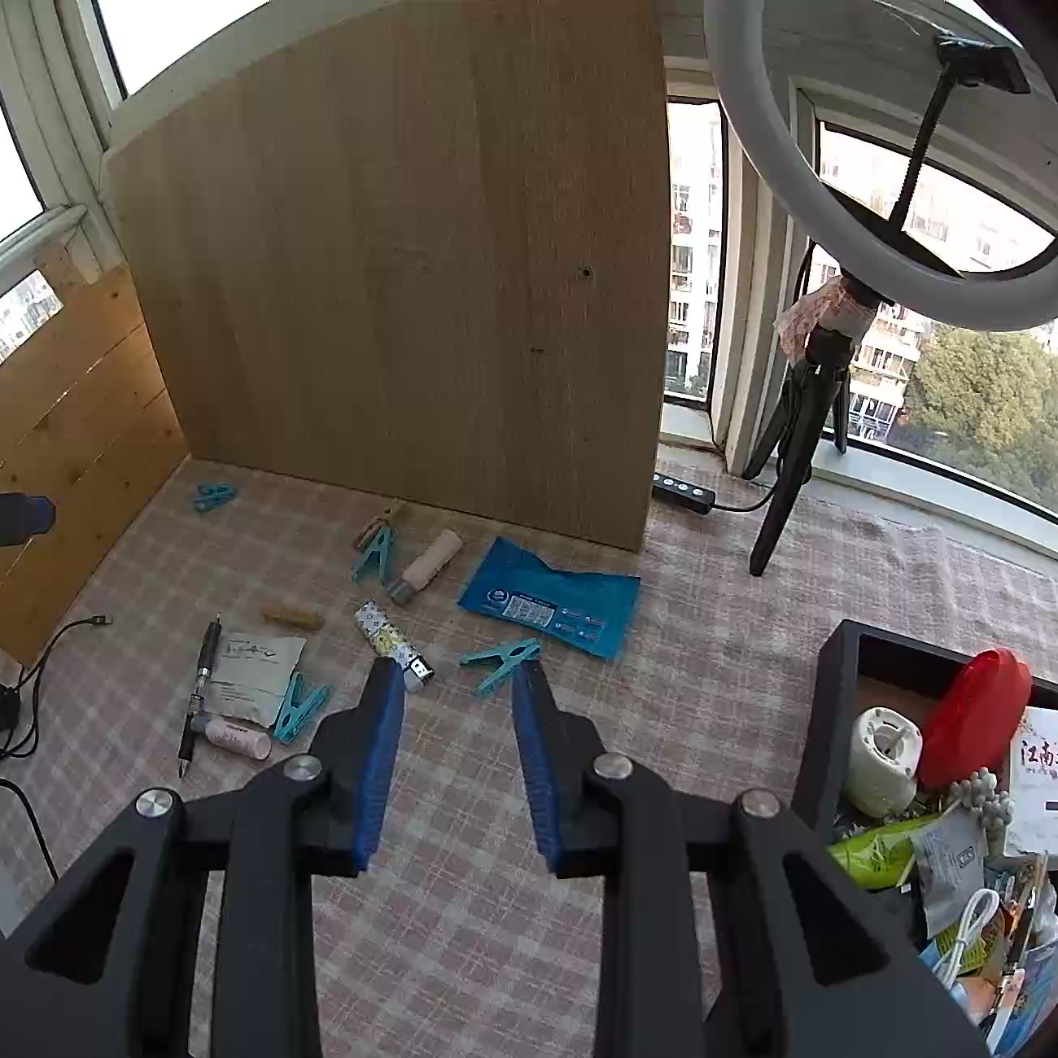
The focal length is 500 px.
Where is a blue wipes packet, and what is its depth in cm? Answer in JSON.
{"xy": [583, 611], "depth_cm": 34.6}
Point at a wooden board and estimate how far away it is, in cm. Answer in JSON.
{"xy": [398, 244], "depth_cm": 29.5}
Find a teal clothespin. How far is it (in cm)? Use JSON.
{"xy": [380, 545], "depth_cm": 41.1}
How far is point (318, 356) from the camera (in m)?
0.388
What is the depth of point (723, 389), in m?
0.366
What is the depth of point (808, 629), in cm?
29.6
